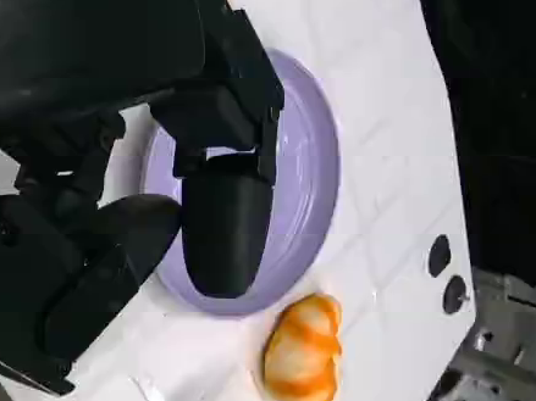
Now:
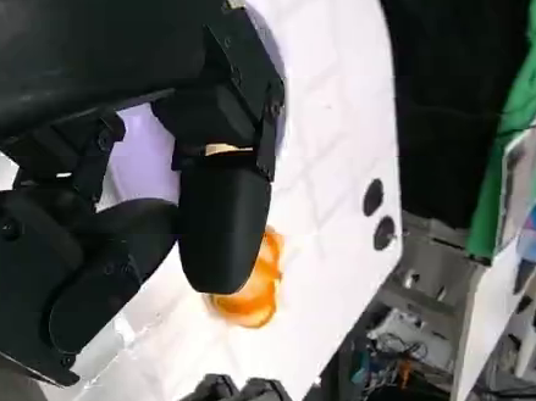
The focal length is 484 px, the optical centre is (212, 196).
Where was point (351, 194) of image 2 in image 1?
[414, 253]
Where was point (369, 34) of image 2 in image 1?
[423, 81]
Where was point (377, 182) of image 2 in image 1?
[443, 238]
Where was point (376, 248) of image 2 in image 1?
[446, 311]
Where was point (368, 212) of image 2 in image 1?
[434, 272]
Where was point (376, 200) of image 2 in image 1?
[443, 258]
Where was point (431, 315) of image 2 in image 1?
[513, 383]
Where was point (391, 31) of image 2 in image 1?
[444, 77]
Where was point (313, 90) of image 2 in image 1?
[366, 143]
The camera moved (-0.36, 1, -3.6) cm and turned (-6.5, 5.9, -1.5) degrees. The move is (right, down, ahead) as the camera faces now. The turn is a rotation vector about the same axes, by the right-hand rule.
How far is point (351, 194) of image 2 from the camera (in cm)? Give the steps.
In image 1: (414, 253)
Lens distortion: small
Without the rotation = (414, 253) rotated by (6.5, -5.9, 1.5) degrees = (356, 201)
Shift in y = 201 - 194 = 7 px, too small to triangulate
Depth: about 64.9 cm
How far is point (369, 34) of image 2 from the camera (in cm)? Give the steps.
In image 1: (423, 81)
Lens distortion: small
Without the rotation = (423, 81) rotated by (6.5, -5.9, 1.5) degrees = (375, 32)
Shift in x = 375 - 369 = 6 px, too small to triangulate
Depth: about 58.3 cm
